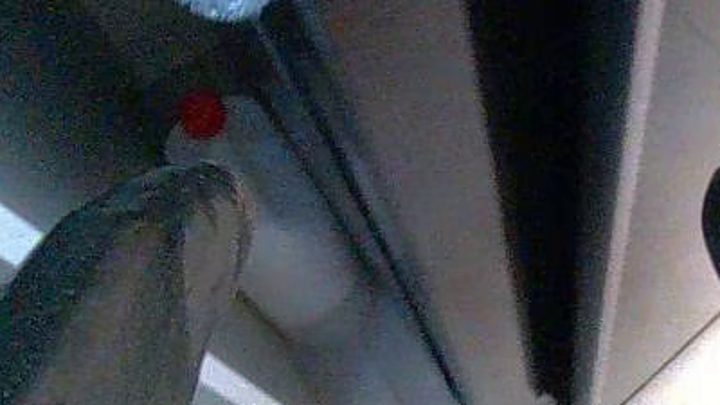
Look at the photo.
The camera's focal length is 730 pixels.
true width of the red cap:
4 centimetres
